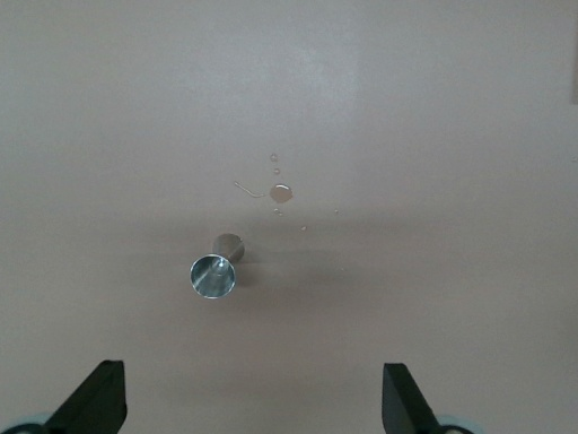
how far to the jigger from the fingertips
(in metres)
Something like 0.313 metres.
